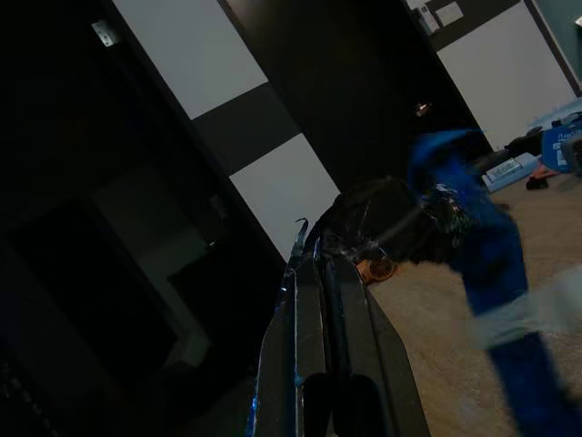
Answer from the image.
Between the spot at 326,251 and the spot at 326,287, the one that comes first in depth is the spot at 326,287.
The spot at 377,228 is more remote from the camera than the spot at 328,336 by 7.8 cm.
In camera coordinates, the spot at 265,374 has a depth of 6.9 cm.
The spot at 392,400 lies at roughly 6.5 cm from the camera.
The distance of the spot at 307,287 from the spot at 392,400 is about 3.0 cm.
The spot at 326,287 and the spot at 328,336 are 1.4 cm apart.
